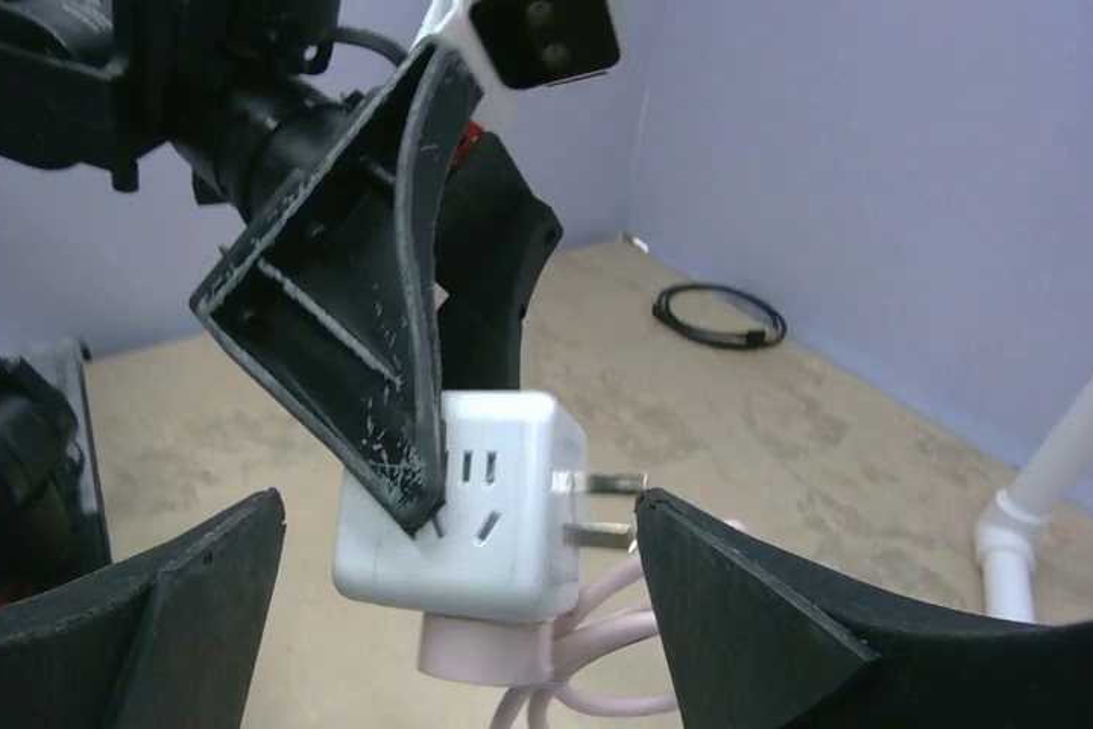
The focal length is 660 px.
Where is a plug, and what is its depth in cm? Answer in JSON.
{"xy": [486, 570], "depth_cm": 15.9}
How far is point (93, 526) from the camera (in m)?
0.490
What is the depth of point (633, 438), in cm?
59.5
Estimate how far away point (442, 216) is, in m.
0.217
